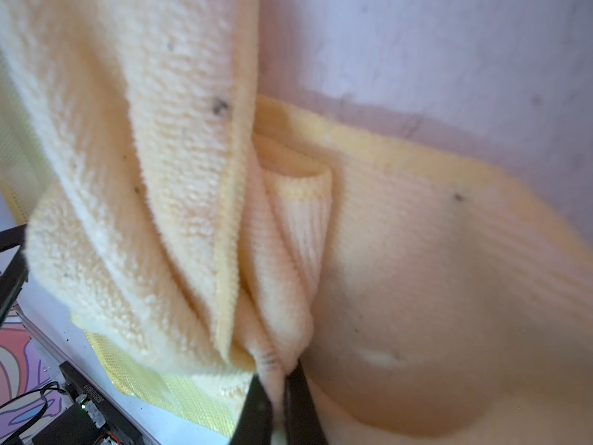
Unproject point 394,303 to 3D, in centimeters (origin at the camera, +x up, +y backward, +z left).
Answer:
(-2.2, -7.3, -2.8)

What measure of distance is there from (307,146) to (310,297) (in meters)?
0.04

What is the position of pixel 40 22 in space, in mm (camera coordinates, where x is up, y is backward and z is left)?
(37, -47, 51)

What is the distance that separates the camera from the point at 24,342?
0.47 m

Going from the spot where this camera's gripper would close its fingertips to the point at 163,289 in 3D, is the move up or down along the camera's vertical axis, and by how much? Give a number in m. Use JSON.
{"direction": "up", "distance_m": 0.034}

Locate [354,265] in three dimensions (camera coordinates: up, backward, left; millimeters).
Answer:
(-12, -73, -17)

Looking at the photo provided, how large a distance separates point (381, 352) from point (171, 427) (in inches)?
10.08

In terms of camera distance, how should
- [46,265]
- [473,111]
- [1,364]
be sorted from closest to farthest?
[473,111], [46,265], [1,364]

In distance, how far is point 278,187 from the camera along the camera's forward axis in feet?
0.20

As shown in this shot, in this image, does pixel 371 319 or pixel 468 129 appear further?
pixel 371 319

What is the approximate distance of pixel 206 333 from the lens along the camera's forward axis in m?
0.07

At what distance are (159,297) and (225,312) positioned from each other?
1.8 centimetres

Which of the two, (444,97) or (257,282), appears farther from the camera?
(257,282)

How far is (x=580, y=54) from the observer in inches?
1.65

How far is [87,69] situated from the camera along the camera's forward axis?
0.05m

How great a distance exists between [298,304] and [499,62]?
67mm

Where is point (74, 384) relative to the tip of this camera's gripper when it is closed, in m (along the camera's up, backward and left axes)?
(-0.172, -0.257, 0.329)

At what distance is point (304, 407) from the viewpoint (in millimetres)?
71

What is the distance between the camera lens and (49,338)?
0.39 meters

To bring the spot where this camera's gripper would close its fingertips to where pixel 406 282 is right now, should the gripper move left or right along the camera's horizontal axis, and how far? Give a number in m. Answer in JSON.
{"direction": "right", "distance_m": 0.029}

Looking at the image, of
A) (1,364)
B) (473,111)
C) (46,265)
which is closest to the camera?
(473,111)

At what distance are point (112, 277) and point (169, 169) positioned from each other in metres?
0.04

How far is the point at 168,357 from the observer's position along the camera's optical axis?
7.2cm

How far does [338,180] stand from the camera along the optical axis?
0.06 meters

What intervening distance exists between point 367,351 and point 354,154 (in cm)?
6.3

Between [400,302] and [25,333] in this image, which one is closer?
[400,302]

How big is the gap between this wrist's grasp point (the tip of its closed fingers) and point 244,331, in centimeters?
3.4
